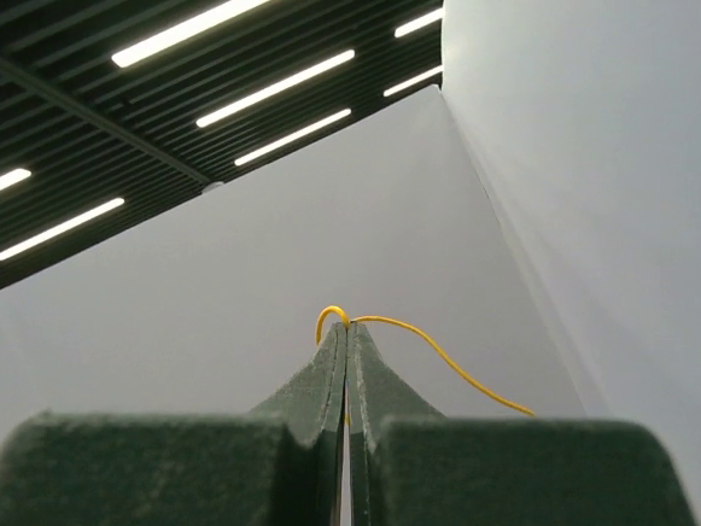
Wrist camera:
The distance between the camera and pixel (x=483, y=200) comes out to 75.6 cm.
Out of pixel (x=11, y=210) and pixel (x=496, y=280), closest to the camera is pixel (x=496, y=280).
Pixel (x=267, y=85) lies at a distance from pixel (x=483, y=200) of about 248.0 cm.
The image puts pixel (x=88, y=358) at a depth of 77.2 cm.
Of pixel (x=120, y=342) and pixel (x=267, y=85), the one nearer the lens is pixel (x=120, y=342).
The estimated depth of pixel (x=256, y=54) from the camera is 260.3 cm.
Measured point to point, pixel (x=88, y=358) and pixel (x=11, y=210) are 261.5 cm apart.
